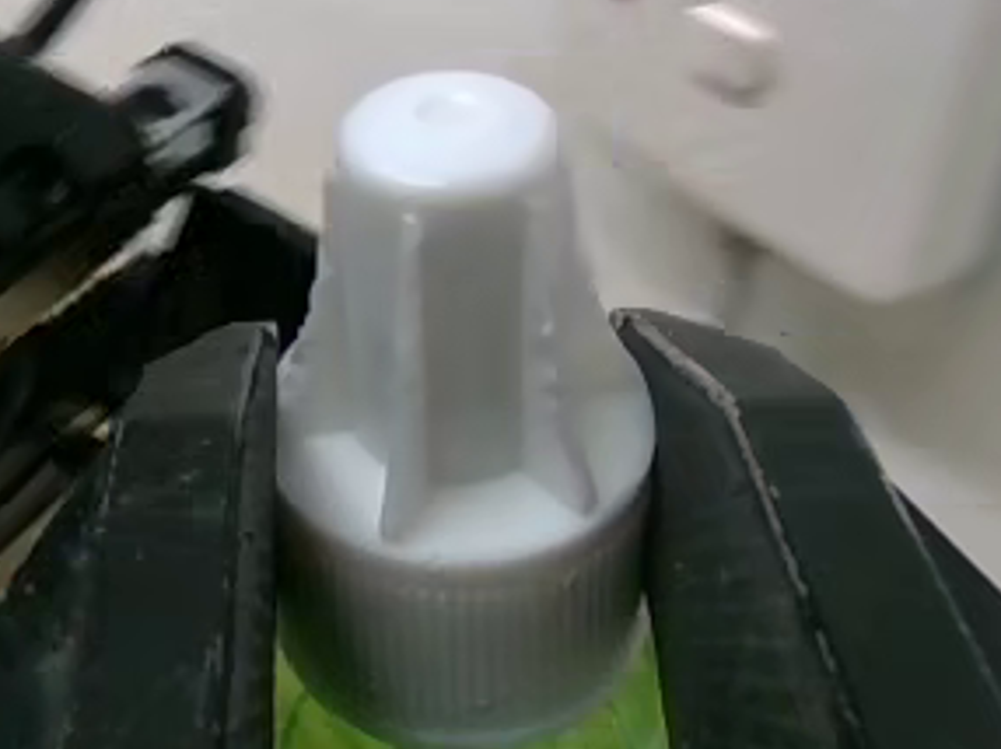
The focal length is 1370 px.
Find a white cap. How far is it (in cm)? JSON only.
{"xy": [460, 397], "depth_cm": 8.1}
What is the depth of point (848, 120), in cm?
20.7
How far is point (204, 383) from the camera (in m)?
0.085
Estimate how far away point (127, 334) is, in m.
0.148
